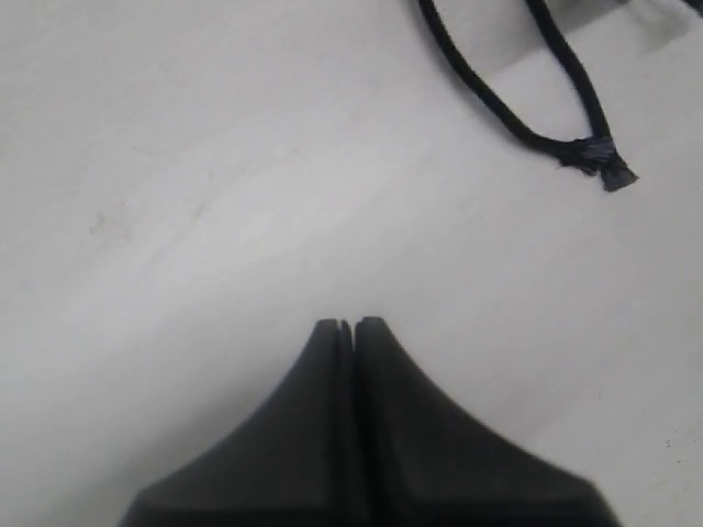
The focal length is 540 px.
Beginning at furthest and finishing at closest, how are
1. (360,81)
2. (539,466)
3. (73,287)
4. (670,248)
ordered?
1. (670,248)
2. (360,81)
3. (73,287)
4. (539,466)

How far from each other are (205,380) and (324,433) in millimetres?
165

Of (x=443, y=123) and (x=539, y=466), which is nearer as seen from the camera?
(x=539, y=466)

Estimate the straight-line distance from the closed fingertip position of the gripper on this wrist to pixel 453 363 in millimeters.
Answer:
140

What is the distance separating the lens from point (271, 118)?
0.245 m

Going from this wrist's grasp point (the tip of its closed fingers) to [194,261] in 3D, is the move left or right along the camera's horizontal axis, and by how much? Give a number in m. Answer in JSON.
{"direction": "left", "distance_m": 0.067}

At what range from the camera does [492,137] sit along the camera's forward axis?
0.269 metres

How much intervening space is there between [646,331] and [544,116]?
12.0cm

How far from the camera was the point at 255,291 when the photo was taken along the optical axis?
23.3 centimetres

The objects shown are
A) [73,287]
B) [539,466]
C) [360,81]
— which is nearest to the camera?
[539,466]

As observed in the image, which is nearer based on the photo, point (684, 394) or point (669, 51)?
point (684, 394)

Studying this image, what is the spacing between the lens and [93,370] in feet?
0.706

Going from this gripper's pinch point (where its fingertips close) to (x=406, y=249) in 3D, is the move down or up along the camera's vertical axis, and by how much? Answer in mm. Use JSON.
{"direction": "up", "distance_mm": 27}

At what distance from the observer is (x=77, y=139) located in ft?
0.741

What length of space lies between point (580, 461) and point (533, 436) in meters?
0.027

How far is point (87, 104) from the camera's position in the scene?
0.228 m

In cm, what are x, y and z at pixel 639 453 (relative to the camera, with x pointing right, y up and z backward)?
(14.1, -10.4, -26.5)

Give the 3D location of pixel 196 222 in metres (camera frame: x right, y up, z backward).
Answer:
(-0.066, 0.007, -0.232)

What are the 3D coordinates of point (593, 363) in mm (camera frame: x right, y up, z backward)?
(119, -61, -266)

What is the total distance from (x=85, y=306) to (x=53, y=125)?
76mm

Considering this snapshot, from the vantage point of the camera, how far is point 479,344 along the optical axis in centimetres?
25.3

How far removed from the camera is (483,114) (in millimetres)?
270

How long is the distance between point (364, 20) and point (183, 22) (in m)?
0.083

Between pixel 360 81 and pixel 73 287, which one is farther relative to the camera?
pixel 360 81

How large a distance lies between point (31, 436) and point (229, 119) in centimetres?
14.9

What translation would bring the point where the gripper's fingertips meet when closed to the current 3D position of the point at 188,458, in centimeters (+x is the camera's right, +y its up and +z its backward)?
(-6.6, -5.6, -9.9)

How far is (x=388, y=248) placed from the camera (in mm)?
249
